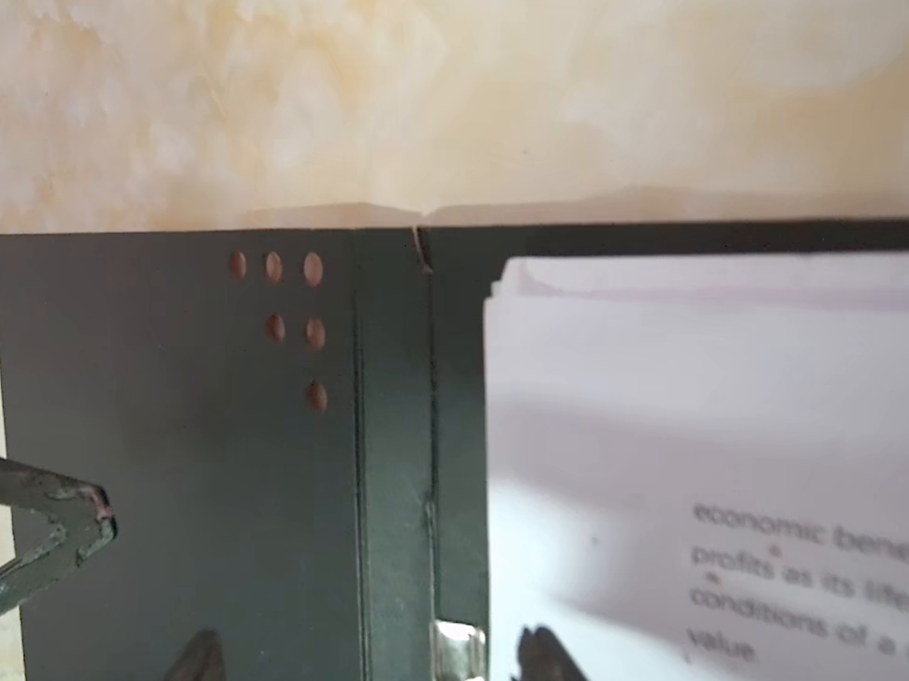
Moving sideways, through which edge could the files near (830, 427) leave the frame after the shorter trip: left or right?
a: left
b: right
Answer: b
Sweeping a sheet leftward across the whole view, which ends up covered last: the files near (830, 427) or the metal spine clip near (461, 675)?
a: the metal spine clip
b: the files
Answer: a
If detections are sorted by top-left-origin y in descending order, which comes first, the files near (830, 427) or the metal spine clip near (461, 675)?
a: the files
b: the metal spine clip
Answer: b
